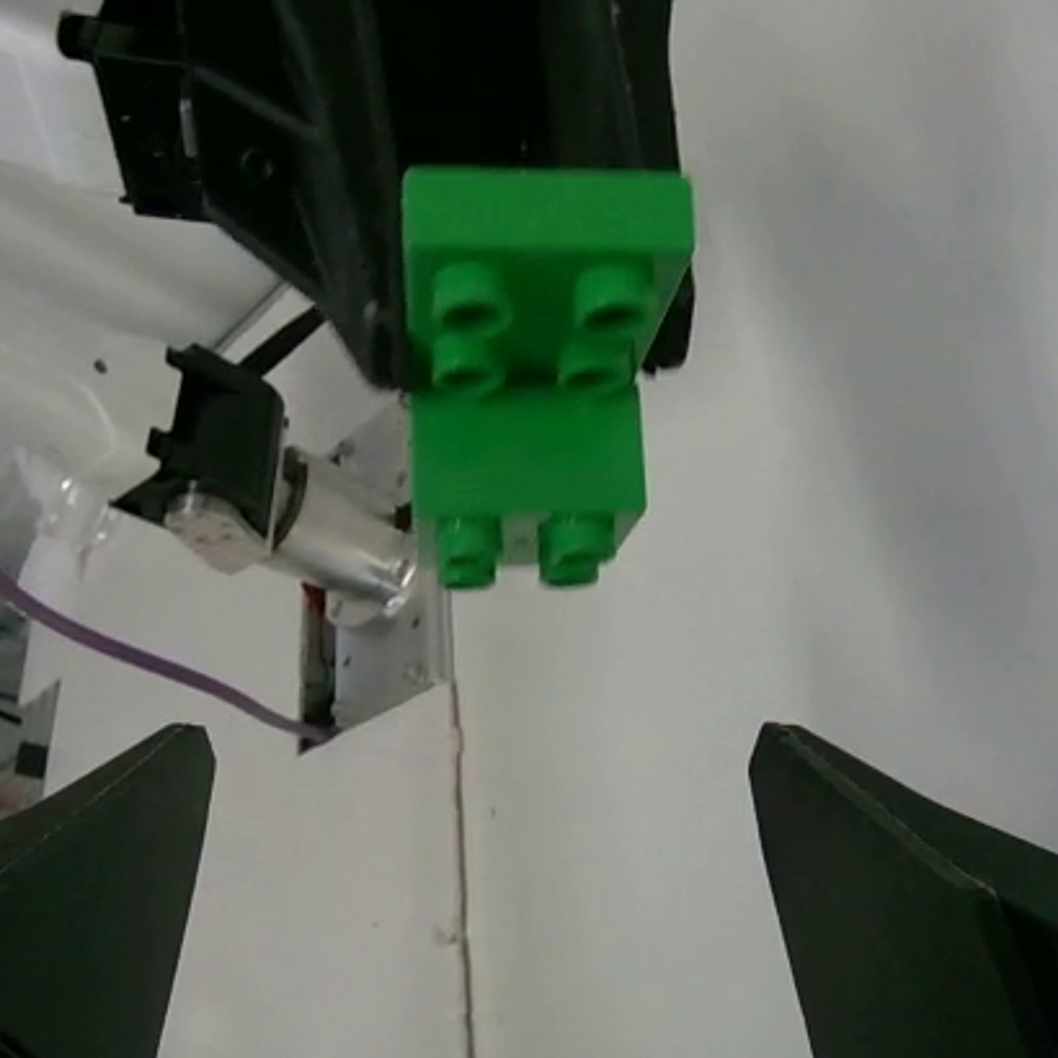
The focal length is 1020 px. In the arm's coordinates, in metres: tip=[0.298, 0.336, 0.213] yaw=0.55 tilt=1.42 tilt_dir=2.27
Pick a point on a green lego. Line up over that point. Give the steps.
Green lego: at (545, 274)
Where the gripper would land: (1030, 942)
Offset right in the picture ≈ 0.047 m, ignoring height (the point only appears left of the landing spot because of the viewpoint)
Offset up in the picture ≈ 0.033 m
Picture right, in the arm's axes = (cos(yaw), sin(yaw)) = (cos(0.55), sin(0.55)) = (0.853, 0.523)
Picture up, in the arm's axes = (-sin(yaw), cos(yaw)) = (-0.523, 0.853)
Move = offset right × picture right + offset up × picture up = 0.047 × (0.853, 0.523) + 0.033 × (-0.523, 0.853) = (0.023, 0.053) m
Goal = tip + move = (0.298, 0.336) + (0.023, 0.053) = (0.321, 0.389) m
Length of the move = √(0.023² + 0.053²) = 0.058 m
Lined up before moving (within 0.02 m)? 0.058 ≥ 0.02, so no
